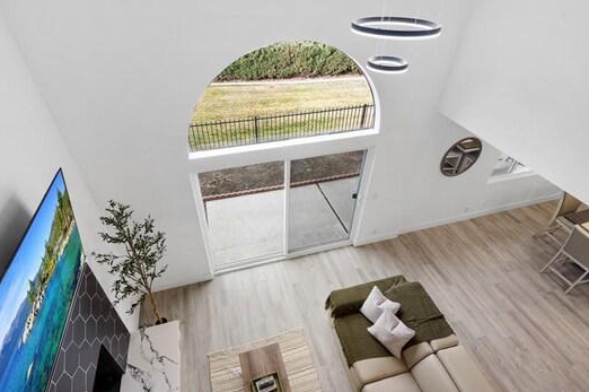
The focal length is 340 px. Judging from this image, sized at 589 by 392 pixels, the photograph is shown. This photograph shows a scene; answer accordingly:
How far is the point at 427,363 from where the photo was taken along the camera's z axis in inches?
144

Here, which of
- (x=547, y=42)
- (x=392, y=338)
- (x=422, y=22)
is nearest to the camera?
(x=422, y=22)

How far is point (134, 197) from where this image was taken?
409 centimetres

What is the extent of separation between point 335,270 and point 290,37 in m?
3.49

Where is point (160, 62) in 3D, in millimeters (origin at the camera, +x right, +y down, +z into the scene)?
(-1288, -1286, 3251)

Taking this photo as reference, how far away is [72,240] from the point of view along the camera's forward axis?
111 inches

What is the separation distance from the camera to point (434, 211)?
607 cm

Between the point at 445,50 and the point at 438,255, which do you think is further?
the point at 438,255

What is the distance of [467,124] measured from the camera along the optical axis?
4291 millimetres

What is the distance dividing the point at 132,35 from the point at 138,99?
619 millimetres

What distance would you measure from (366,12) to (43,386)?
4168mm

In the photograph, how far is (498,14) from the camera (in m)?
3.56

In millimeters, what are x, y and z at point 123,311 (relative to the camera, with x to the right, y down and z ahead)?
(-2124, 1425, 4272)

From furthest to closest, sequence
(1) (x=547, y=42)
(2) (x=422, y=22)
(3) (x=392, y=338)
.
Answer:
1. (3) (x=392, y=338)
2. (1) (x=547, y=42)
3. (2) (x=422, y=22)

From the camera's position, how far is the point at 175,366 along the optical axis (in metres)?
3.96

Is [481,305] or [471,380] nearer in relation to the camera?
[471,380]

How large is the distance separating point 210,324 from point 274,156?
7.99 ft

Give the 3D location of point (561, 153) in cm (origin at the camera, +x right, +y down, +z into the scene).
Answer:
(257, -42, 327)

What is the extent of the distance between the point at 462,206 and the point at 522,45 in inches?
133

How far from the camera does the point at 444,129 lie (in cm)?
489

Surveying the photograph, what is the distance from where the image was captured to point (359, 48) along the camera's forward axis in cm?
373

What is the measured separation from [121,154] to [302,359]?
3.23 metres

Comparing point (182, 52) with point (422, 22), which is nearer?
point (422, 22)
